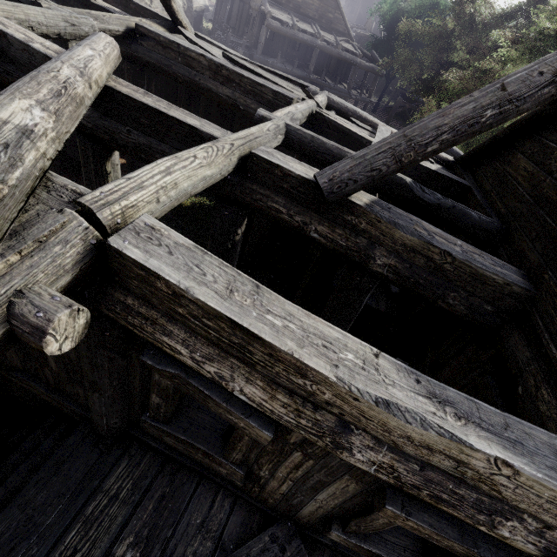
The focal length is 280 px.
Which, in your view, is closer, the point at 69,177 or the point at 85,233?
the point at 85,233

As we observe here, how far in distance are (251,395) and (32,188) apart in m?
1.94

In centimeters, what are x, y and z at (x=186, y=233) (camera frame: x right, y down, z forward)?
(-341, -166, 1034)

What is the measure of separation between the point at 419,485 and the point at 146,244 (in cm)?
254

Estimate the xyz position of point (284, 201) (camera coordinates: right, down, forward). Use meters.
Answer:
(0.08, -1.08, 3.89)

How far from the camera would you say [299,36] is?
21.8 meters

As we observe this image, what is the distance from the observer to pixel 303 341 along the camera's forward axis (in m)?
1.87

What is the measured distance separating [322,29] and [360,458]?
31320 mm

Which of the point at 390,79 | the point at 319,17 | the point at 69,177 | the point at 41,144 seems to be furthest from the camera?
the point at 390,79

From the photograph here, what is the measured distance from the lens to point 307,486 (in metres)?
2.89

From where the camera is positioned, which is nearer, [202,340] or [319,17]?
[202,340]

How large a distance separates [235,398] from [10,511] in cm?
284

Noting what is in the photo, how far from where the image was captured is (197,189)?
2877 millimetres

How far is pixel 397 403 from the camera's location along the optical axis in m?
1.81

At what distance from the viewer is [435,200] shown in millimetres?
4855

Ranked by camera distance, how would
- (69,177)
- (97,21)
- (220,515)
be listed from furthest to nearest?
(69,177) > (97,21) > (220,515)

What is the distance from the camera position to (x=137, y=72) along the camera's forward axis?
7.53 metres

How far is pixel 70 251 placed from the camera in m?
1.76

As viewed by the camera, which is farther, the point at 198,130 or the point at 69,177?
the point at 69,177

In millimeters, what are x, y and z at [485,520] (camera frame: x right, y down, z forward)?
(1435, 1683, 1934)

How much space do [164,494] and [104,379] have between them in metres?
1.78

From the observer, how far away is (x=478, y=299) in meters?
3.75

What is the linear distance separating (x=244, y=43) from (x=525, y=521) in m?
27.6
